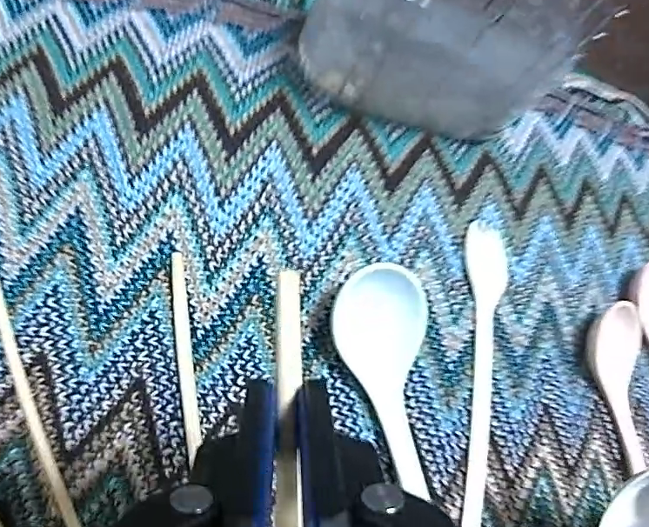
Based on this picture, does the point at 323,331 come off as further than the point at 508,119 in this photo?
No

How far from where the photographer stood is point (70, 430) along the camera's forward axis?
18.9cm

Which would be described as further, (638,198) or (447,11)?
(638,198)

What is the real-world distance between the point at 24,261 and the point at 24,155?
5.4cm

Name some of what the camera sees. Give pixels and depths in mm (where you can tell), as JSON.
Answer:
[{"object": "zigzag cloth", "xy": [87, 155], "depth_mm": 230}, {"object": "chopstick", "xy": [289, 346]}]

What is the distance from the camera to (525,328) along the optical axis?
281 millimetres

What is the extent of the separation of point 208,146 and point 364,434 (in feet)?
0.51

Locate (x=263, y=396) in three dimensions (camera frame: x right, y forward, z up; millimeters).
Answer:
(-13, 112, -29)

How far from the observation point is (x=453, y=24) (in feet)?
0.73

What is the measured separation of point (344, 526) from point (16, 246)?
19.3 centimetres

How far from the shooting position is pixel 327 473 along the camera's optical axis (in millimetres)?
87

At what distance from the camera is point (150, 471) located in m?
0.20

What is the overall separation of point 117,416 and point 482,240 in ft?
0.68

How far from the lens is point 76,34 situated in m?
0.25

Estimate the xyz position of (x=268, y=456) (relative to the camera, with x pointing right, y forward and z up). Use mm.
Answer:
(-10, 92, -35)

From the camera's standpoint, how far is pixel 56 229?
21.3 centimetres

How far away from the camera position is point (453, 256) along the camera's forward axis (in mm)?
281

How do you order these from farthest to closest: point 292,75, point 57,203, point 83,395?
point 292,75 > point 57,203 > point 83,395
